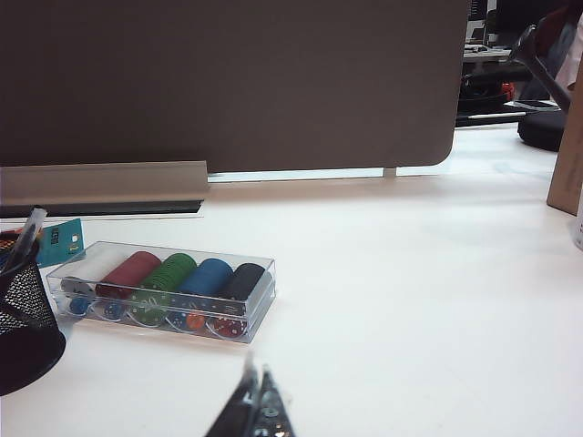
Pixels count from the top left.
Q1. Still short of the pen container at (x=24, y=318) after the jaws advance 10in straight ahead? Answer yes or no.
A1. No

Q2. In the left-right direction, how far is the pen container from the fingers in inches? Round it. Leave out the unit. Count right as positive.
A2. -8

